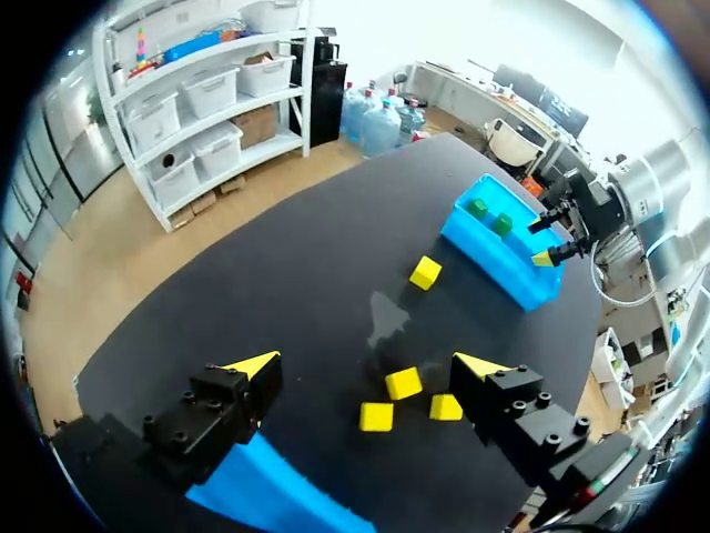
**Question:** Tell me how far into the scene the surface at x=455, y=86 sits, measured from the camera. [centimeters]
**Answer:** 201.0

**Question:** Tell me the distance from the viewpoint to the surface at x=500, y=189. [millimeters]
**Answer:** 395

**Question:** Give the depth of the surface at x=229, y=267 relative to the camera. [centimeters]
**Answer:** 29.3

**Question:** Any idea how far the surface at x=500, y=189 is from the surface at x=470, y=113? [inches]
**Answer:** 106.0

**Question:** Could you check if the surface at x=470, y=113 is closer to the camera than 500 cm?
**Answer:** yes

